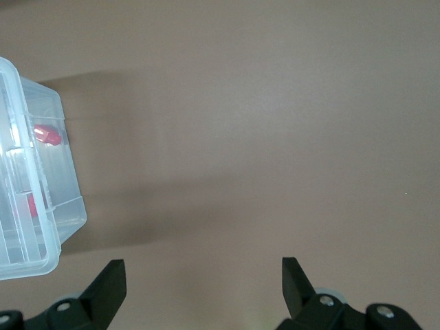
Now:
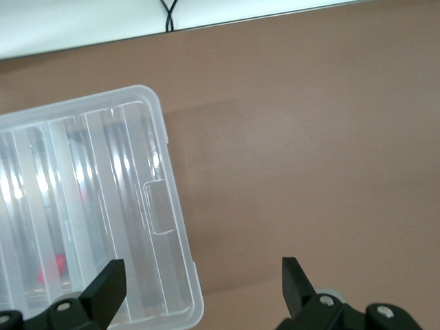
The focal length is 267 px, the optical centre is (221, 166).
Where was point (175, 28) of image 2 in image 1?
out of view
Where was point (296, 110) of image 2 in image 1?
[259, 62]
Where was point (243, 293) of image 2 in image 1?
[204, 234]
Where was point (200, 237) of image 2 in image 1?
[165, 182]
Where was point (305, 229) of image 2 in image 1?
[263, 178]
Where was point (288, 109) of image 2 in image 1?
[251, 61]
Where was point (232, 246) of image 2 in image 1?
[194, 191]
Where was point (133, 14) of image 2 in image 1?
out of view
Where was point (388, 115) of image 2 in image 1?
[351, 68]
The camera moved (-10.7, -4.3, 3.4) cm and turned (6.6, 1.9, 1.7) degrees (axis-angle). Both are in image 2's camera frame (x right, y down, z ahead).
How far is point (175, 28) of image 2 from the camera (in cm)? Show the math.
Match in image 1: out of view, so can't triangulate
Depth by eye ~ 58.9 cm
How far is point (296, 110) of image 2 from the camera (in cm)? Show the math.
Match in image 1: (259, 62)
Lens distortion: small
Without the rotation = (259, 62) rotated by (-6.6, -1.9, -1.7) degrees = (246, 95)
Parallax in x = 246 - 296 = -50 px
Pixels from centre = 246 - 221 = 25 px
Depth = (focal length * move right - pixels from centre * move ahead) / parallax = (267 * (-10.7) - 25 * 3.4) / (-50) = (-2856.9 - 85) / (-50) = -2941.9 / (-50) = 58.8 cm
